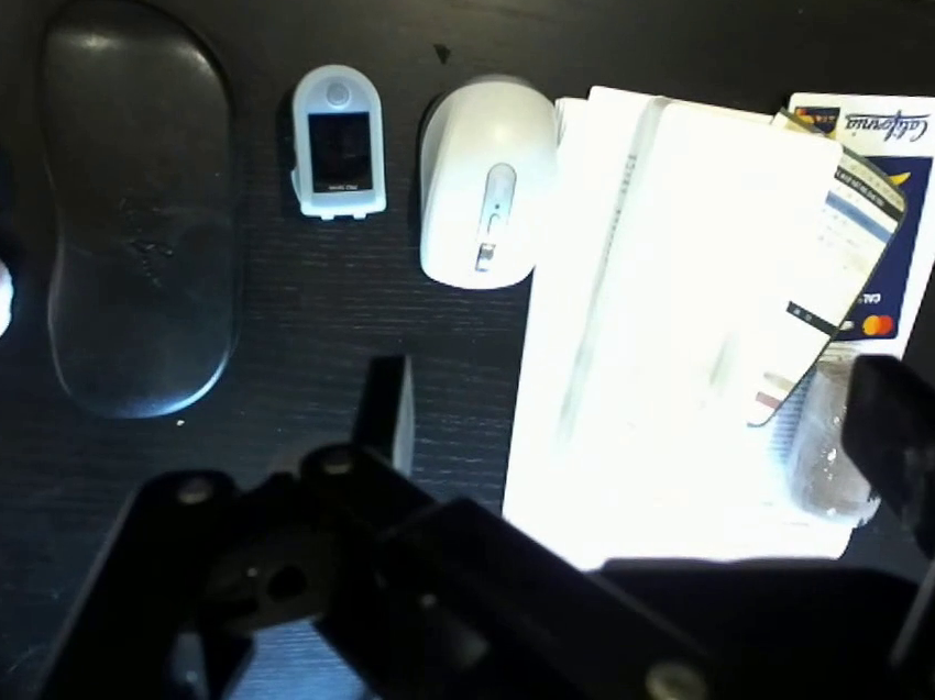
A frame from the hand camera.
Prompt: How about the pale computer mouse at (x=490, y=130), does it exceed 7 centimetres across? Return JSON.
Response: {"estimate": false}

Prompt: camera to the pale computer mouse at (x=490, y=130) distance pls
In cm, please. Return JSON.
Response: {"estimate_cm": 34.1}

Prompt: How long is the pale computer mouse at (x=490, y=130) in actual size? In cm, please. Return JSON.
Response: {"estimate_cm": 9.5}

